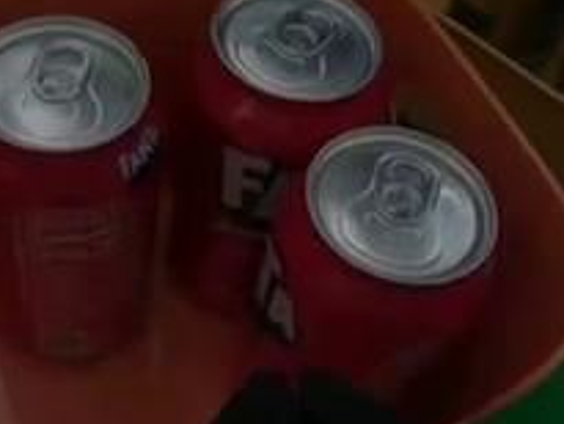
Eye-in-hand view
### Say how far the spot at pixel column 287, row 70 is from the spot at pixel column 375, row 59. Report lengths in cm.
3

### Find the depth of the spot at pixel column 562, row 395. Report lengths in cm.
38

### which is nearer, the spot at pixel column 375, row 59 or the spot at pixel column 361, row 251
spot at pixel column 361, row 251

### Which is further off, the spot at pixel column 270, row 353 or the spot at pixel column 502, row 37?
spot at pixel column 502, row 37

